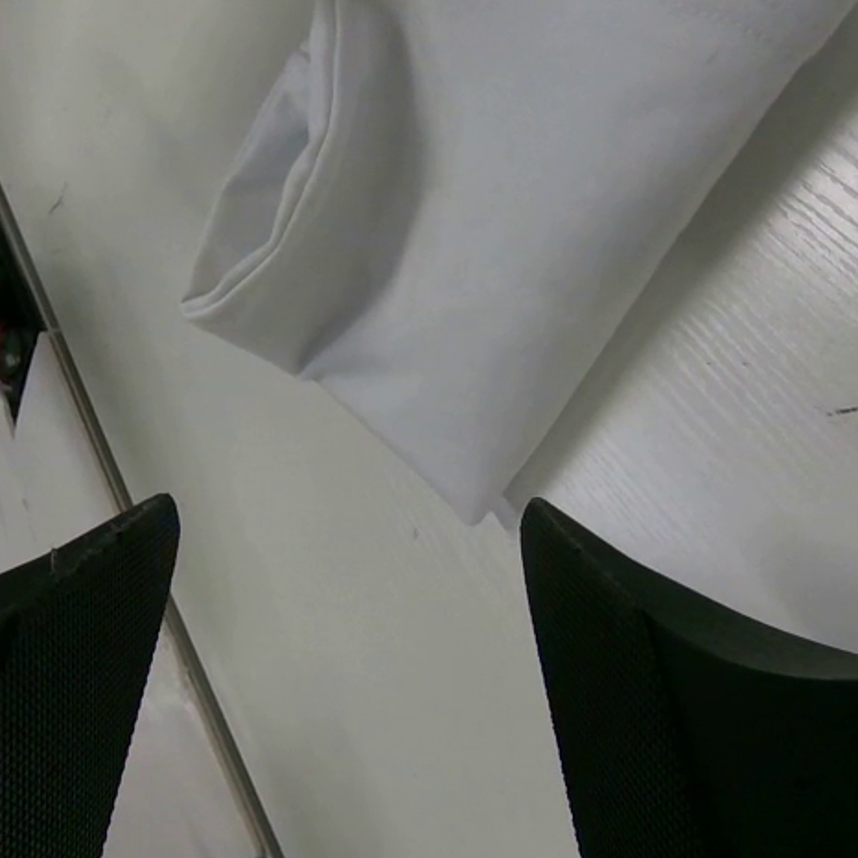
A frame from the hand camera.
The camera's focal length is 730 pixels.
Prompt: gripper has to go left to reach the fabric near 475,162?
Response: no

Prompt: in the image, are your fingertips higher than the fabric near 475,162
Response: No.

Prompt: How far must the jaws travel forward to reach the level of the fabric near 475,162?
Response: About 0.12 m along the axis.

